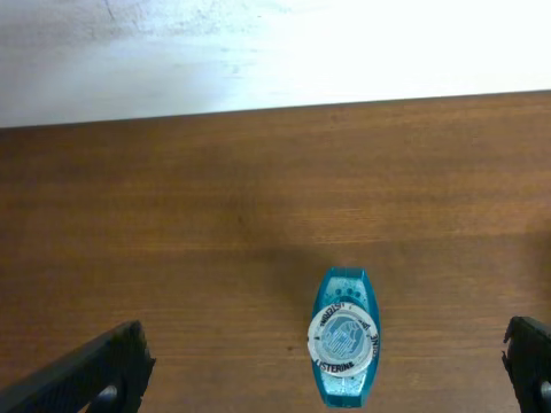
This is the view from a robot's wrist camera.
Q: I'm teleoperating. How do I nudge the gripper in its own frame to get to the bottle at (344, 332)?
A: 0.006 meters right, 0.049 meters down, 0.052 meters forward
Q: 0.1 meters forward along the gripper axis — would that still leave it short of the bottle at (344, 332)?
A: no
